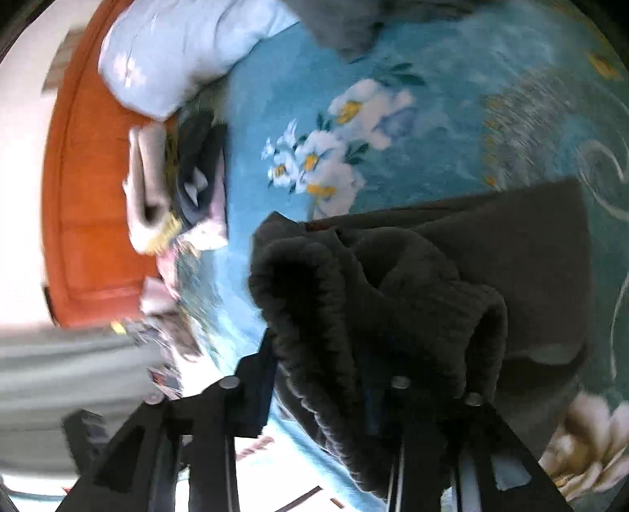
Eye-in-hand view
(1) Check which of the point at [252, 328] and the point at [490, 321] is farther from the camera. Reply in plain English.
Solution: The point at [252, 328], by depth.
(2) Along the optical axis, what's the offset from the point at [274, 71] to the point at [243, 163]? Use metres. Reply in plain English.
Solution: The point at [243, 163] sits 0.080 m further back.
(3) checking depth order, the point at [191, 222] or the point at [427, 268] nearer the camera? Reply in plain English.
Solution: It looks like the point at [427, 268] is nearer.
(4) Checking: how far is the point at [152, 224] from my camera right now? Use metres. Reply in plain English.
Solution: It's about 0.367 m away.
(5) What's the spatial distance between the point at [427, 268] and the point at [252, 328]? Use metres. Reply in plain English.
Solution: It's about 0.335 m.
